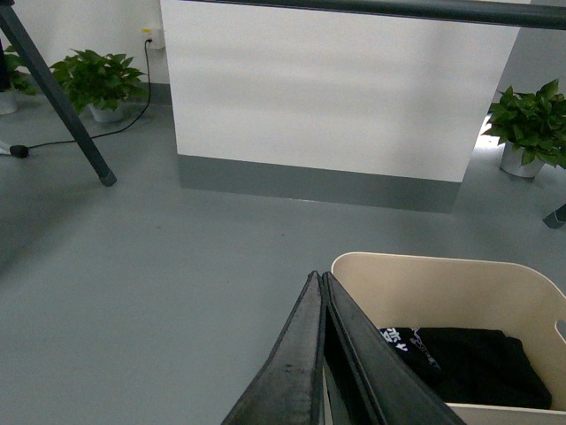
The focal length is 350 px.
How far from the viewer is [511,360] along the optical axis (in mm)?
596

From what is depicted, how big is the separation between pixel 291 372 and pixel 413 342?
2.250 feet

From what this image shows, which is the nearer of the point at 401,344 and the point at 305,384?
the point at 305,384

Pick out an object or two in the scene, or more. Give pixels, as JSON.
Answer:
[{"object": "beige plastic rectangular hamper", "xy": [424, 279]}]

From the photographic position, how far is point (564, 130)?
1343mm

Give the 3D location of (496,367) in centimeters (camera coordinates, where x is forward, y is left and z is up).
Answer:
(59.7, -36.6, -25.4)

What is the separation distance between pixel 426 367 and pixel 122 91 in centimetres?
159.0

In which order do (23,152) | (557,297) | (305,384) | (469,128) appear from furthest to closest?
(23,152) > (469,128) > (557,297) > (305,384)

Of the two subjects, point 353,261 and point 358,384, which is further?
point 353,261

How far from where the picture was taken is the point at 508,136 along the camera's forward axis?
55.41 inches

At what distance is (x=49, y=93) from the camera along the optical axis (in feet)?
2.916

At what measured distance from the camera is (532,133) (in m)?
1.366

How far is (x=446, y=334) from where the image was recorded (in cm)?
66.9

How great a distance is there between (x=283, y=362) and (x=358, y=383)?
0.014 metres

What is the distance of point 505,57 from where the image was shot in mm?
890

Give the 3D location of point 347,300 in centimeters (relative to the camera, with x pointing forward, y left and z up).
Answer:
(8.4, -1.5, -2.0)

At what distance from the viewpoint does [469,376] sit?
0.596 meters

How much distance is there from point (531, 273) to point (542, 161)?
1.076 meters
